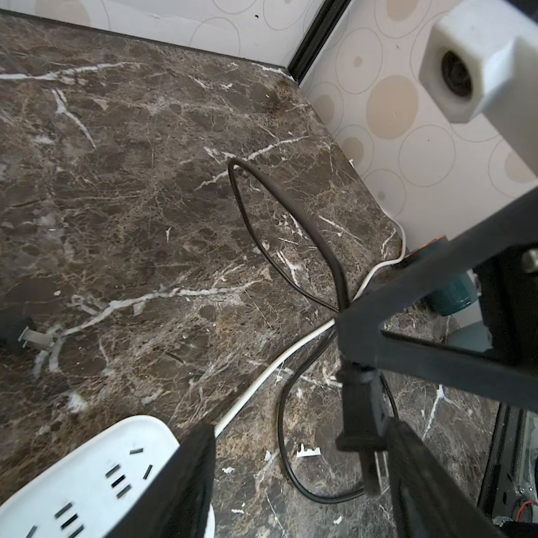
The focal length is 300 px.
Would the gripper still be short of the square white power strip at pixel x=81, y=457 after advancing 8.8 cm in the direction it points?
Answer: No
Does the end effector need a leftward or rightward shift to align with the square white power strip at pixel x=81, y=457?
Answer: left
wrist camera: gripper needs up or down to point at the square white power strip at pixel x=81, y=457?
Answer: down
